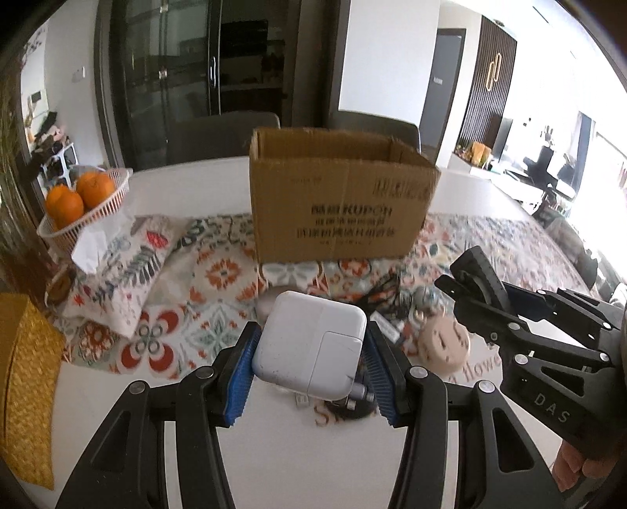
- I'm wondering how far the round beige disc at x=443, y=345 is from the open cardboard box at x=337, y=200.
A: 20.1 cm
B: 14.2 cm
- A
- Estimate depth: the white square power adapter at x=310, y=345.
A: 22.9 cm
B: 9.5 cm
C: 14.8 cm
- B
- how far away is the floral tissue pouch at x=118, y=266 from the white square power adapter at x=310, y=345
A: 13.5 cm
B: 55.6 cm
C: 27.4 cm
D: 6.7 cm
- C
- How far off is the round beige disc at x=443, y=345 from whoever took this picture?
A: 13.7 cm
B: 36.6 cm
C: 8.4 cm
D: 22.4 cm
- D
